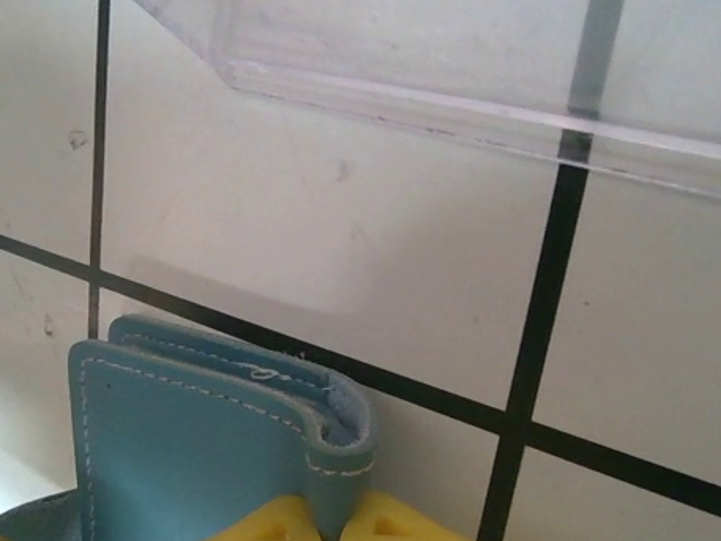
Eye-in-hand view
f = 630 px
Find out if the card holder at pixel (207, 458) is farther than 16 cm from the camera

No

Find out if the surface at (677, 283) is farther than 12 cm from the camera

No

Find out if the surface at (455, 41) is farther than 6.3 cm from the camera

Yes

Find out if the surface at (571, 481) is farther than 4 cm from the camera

Yes

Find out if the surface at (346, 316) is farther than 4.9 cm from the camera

Yes

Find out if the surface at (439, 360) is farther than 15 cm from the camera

No

